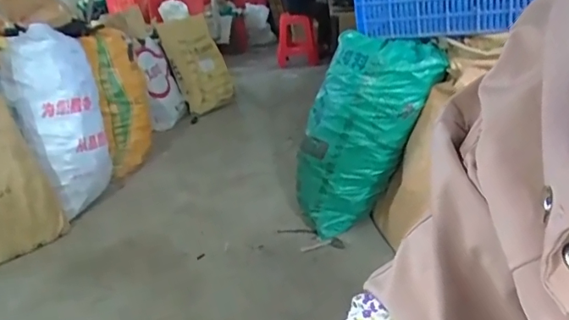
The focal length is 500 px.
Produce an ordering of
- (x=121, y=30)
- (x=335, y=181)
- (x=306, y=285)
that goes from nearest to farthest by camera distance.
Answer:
(x=306, y=285), (x=335, y=181), (x=121, y=30)

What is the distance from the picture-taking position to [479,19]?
5.188 feet

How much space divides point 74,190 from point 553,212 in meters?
2.219

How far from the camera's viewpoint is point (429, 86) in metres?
1.716

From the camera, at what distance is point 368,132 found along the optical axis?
172.4cm

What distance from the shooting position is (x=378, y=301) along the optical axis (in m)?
0.330

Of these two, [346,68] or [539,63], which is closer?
[539,63]

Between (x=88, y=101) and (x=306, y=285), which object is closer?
(x=306, y=285)

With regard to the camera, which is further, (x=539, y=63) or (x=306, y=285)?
(x=306, y=285)

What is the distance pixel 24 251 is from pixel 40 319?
599mm

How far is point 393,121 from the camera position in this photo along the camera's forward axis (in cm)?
172.8

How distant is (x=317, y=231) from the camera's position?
6.275 ft

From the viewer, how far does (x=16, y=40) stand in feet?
6.975

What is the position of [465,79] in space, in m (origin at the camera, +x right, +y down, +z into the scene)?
(0.598, -0.267, 1.644)

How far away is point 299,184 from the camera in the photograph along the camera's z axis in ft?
6.212

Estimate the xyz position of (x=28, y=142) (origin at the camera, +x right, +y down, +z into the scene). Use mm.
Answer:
(-1062, -72, 2060)

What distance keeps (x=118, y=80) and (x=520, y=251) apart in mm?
2551

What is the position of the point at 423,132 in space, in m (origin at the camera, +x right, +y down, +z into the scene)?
(0.490, -0.097, 1.750)

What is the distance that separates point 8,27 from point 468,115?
92.58 inches

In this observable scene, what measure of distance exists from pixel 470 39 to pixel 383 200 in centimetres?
66.0

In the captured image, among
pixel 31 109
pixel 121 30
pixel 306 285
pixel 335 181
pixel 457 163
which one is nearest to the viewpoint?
pixel 457 163

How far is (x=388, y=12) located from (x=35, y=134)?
4.922 feet

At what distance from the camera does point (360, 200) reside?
75.19 inches
